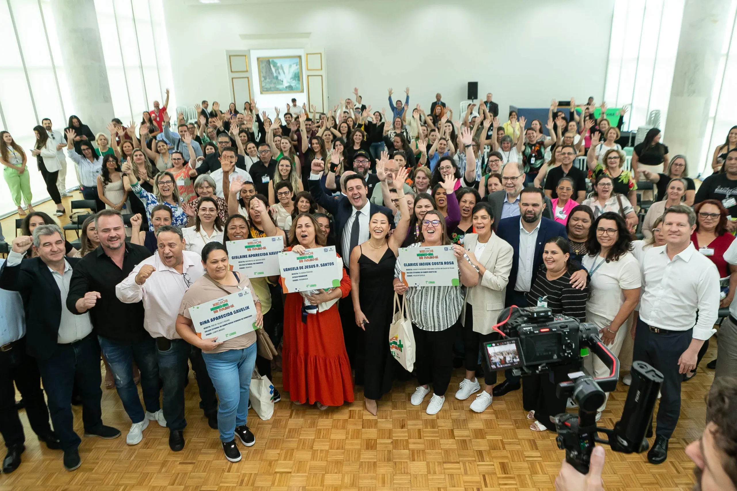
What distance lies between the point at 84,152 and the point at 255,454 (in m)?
6.34

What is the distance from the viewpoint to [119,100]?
14.0 m

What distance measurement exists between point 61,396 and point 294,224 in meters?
2.05

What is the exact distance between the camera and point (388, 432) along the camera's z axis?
11.6 ft

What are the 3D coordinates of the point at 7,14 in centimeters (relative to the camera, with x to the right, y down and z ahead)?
(-751, -480, 920)

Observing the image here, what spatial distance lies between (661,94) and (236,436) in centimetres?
1397

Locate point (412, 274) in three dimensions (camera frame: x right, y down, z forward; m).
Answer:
(0.33, 0.22, 3.32)

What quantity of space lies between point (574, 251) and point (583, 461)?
2362 millimetres

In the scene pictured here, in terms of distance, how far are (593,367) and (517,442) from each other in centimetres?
82

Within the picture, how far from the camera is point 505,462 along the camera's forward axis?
10.5 ft

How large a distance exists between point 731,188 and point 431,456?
420 centimetres

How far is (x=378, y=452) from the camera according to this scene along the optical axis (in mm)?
3343

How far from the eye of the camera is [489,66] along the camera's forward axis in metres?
16.3

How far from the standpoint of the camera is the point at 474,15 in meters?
15.9

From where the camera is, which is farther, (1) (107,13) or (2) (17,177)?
(1) (107,13)

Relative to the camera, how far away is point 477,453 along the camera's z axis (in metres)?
3.30

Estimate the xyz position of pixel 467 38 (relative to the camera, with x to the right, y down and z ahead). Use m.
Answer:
(3.61, -7.55, 16.11)

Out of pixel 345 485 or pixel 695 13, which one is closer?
pixel 345 485

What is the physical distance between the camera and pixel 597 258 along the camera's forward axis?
3306 millimetres

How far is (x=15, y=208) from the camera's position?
31.9 ft

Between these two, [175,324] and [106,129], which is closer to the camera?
[175,324]

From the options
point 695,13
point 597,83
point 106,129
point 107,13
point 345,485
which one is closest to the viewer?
point 345,485

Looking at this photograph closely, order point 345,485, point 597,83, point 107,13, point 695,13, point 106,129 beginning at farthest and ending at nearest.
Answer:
point 597,83 → point 107,13 → point 106,129 → point 695,13 → point 345,485
